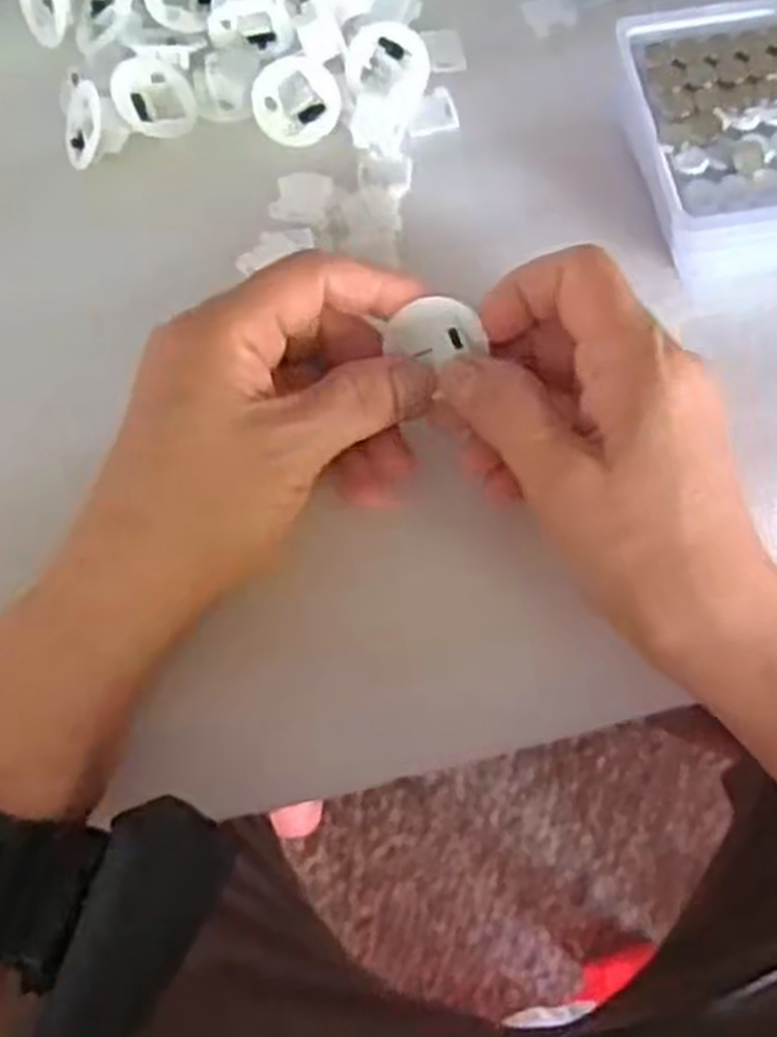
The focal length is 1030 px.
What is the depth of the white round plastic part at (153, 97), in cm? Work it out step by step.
Edges: (110, 97), (195, 98)
True size ≈ 3.2 cm
Size in pixels = √((195 − 110)² + (98 − 97)²) = 85 px
Depth = focal length × true size / size in pixels = 1030 × 3.2 / 85 = 38.8 cm
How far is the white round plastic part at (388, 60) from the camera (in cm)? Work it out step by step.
Edges: (388, 20), (387, 99)
True size ≈ 3.0 cm
Size in pixels = √((388 − 387)² + (99 − 20)²) = 79 px
Depth = focal length × true size / size in pixels = 1030 × 3.0 / 79 = 39.1 cm
